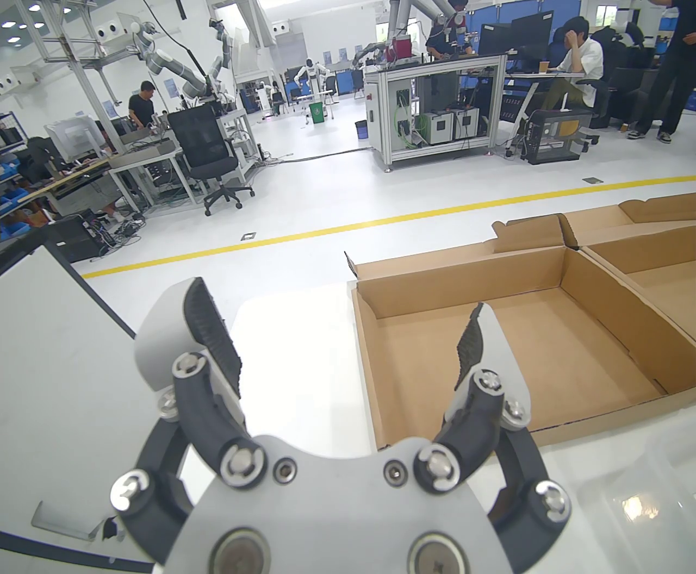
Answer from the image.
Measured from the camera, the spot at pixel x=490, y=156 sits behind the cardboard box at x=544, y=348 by 8.0 ft.
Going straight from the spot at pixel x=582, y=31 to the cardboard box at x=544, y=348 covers 11.7 ft.
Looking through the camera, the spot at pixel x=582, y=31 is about 6.6 ft away.
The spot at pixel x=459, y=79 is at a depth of 9.4 ft.
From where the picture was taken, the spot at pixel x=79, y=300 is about 1.4 ft away.
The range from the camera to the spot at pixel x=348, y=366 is 1.2 ft.
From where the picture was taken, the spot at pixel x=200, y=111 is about 8.7 ft away.
